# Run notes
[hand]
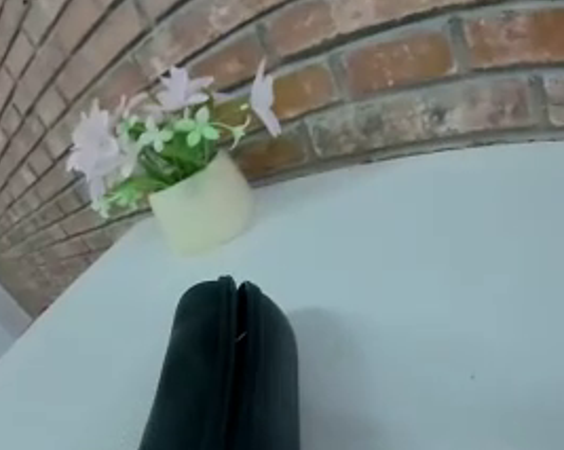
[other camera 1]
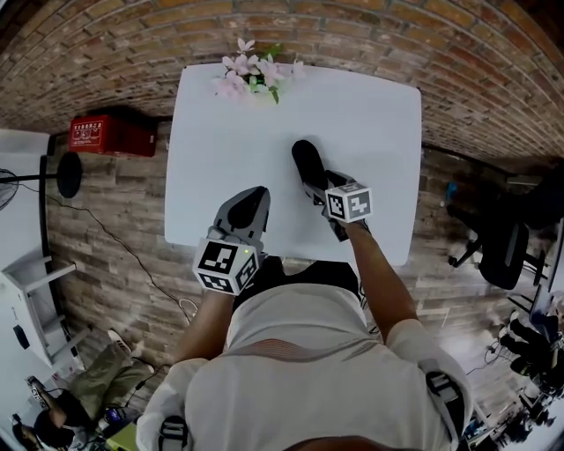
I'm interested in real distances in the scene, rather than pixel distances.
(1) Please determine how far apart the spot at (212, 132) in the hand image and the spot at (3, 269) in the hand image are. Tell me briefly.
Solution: Around 71.0 inches.
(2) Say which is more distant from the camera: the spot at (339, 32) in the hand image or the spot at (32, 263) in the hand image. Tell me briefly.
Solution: The spot at (32, 263) in the hand image is further.
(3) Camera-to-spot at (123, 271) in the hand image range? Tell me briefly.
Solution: Its depth is about 15.2 inches.
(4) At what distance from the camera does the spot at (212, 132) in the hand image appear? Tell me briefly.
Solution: It's about 9.9 inches away.
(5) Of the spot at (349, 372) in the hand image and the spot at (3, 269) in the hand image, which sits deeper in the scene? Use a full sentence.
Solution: It would be the spot at (3, 269) in the hand image.
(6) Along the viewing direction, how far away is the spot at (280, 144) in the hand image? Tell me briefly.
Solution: Estimated at 15.9 inches.
